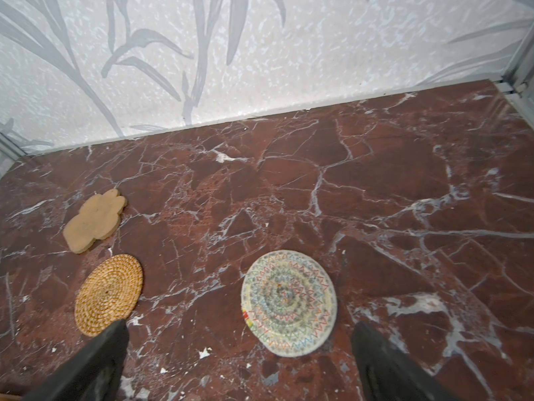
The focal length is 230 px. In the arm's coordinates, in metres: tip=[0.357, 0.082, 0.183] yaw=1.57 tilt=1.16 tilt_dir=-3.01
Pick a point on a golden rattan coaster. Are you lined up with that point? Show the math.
Golden rattan coaster: at (112, 287)
Spot straight below the gripper: (283, 367)
Offset right in the picture ~ -0.233 m
Offset up in the picture ~ 0.096 m
Picture right, in the arm's axes = (cos(yaw), sin(yaw)) = (cos(1.57), sin(1.57)) = (0.001, 1.000)
Picture up, in the arm's axes = (-sin(yaw), cos(yaw)) = (-1.000, 0.001)
Move = offset right * picture right + offset up * picture up = -0.233 * (0.001, 1.000) + 0.096 * (-1.000, 0.001) = (-0.096, -0.233) m
Target = tip + move = (0.357, 0.082) + (-0.096, -0.233) = (0.261, -0.151) m
Length of the move = sqrt((-0.096)**2 + (-0.233)**2) = 0.252 m
Lined up (within 0.02 m)? 0.252 >= 0.02, so no
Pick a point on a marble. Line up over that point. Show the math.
Marble: at (412, 188)
Spot straight below the gripper: (283, 367)
Offset right in the picture ~ 0.190 m
Offset up in the picture ~ 0.174 m
Picture right, in the arm's axes = (cos(yaw), sin(yaw)) = (cos(1.57), sin(1.57)) = (0.001, 1.000)
Picture up, in the arm's axes = (-sin(yaw), cos(yaw)) = (-1.000, 0.001)
Move = offset right * picture right + offset up * picture up = 0.190 * (0.001, 1.000) + 0.174 * (-1.000, 0.001) = (-0.174, 0.190) m
Target = tip + move = (0.357, 0.082) + (-0.174, 0.190) = (0.183, 0.272) m
Length of the move = sqrt((-0.174)**2 + 0.190**2) = 0.258 m
Already lined up (within 0.02 m)? 0.258 >= 0.02, so no
